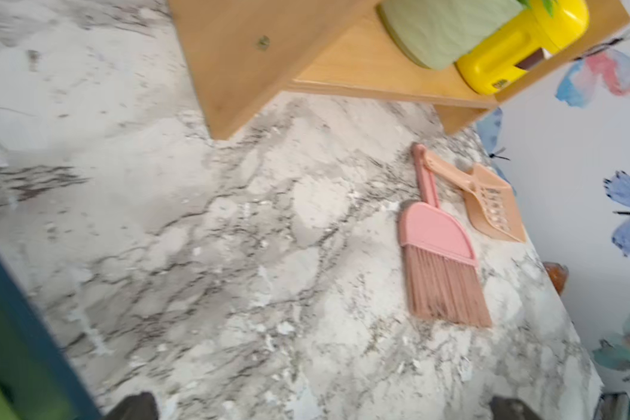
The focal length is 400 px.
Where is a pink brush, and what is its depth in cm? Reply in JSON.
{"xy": [444, 289], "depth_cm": 38.4}
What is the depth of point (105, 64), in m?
0.255
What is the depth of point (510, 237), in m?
0.506
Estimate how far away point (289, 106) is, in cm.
35.8
